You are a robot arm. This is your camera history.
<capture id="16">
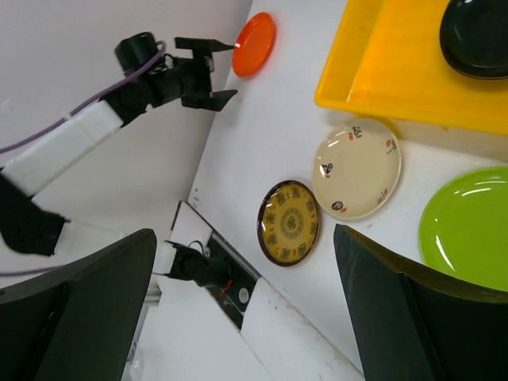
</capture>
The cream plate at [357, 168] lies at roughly 46.8 cm from the camera.
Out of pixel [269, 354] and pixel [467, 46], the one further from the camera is pixel [269, 354].
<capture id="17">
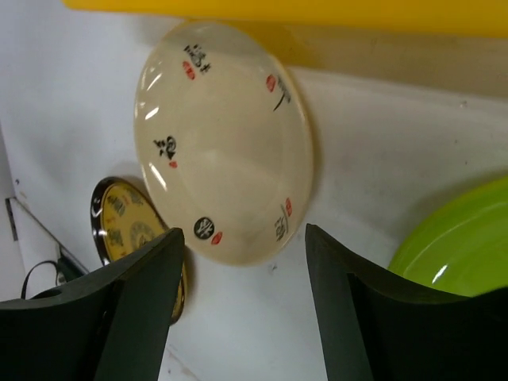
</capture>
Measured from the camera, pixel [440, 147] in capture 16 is 38.1 cm away.
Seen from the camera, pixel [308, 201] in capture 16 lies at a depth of 52.7 cm.
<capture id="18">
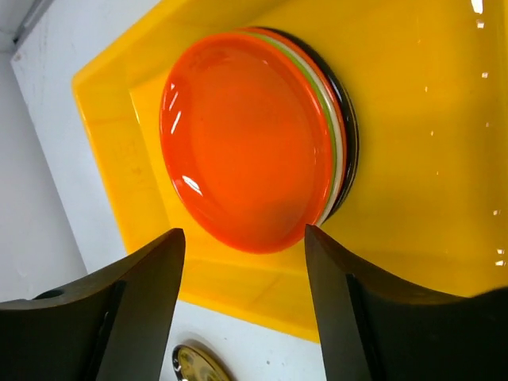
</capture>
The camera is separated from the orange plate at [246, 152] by 23.4 cm.
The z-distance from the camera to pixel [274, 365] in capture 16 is 53.5 cm.
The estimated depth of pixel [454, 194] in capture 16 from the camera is 35.2 cm.
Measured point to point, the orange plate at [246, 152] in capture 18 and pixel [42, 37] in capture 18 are 46.2 cm apart.
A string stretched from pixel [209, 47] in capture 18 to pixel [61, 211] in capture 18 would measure 67.0 cm.
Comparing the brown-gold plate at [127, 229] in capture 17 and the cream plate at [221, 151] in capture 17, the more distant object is the brown-gold plate.
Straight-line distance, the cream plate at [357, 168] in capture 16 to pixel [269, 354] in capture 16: 35.4 cm.
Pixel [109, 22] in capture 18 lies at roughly 35.7 cm from the camera.
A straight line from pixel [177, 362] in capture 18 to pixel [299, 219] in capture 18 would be 41.8 cm long.
